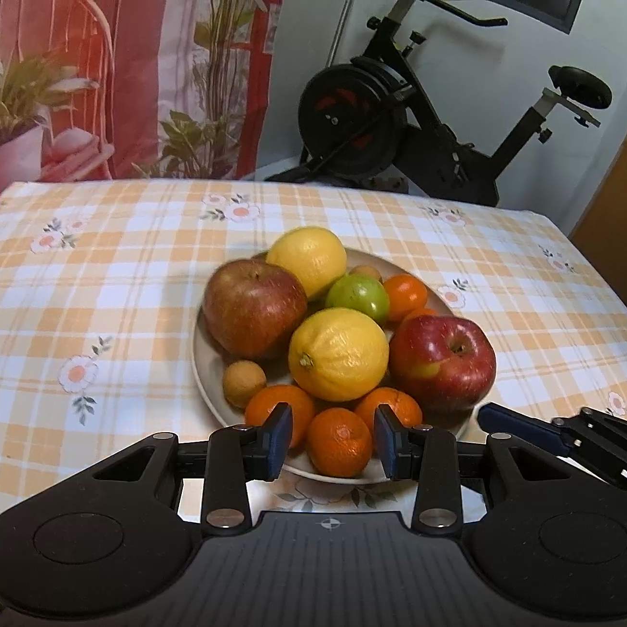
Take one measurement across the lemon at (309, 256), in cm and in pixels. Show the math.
True size ≈ 5.0 cm
Endpoints: (284, 233), (335, 280)
Apparent size = sqrt((335 - 284)^2 + (280 - 233)^2) = 69 px
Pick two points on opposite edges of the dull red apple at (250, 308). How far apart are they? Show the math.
True size ≈ 6.0 cm
Endpoints: (226, 350), (276, 265)
Apparent size = sqrt((276 - 226)^2 + (350 - 265)^2) = 99 px
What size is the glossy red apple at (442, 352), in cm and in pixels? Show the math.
True size ≈ 5.9 cm
Endpoints: (442, 315), (442, 414)
Apparent size = 414 - 315 = 99 px
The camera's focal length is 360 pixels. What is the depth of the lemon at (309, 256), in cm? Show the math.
Distance from the camera = focal length * true size / apparent size = 360 * 5.0 / 69 = 26.1 cm
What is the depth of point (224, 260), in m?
0.30
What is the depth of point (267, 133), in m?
1.34
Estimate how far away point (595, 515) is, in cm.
4.9
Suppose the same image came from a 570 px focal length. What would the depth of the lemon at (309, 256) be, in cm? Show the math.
Distance from the camera = focal length * true size / apparent size = 570 * 5.0 / 69 = 41.3 cm
